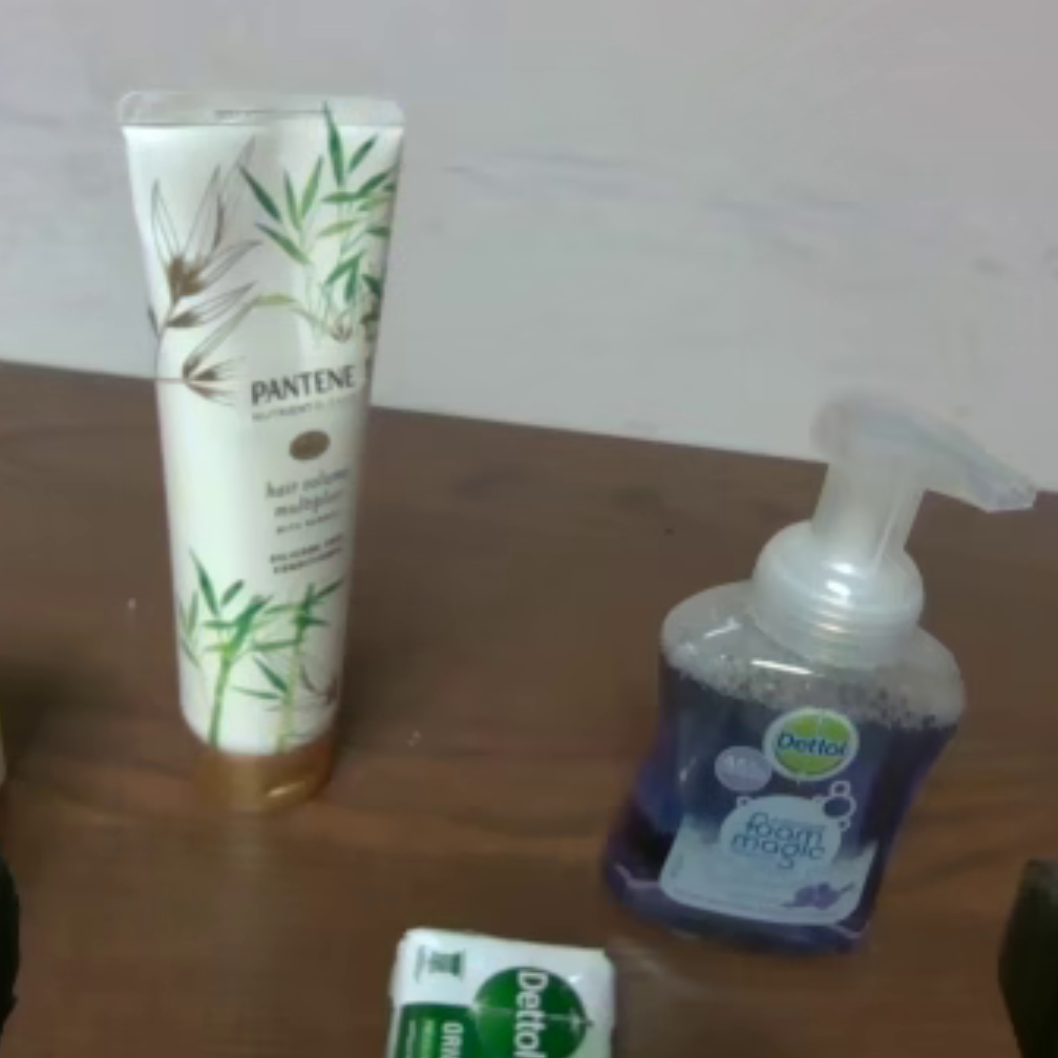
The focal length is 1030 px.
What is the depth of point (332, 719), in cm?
32.9
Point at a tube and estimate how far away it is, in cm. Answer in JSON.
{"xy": [266, 171], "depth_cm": 24.1}
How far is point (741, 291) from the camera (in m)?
0.560
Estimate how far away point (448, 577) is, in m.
0.461
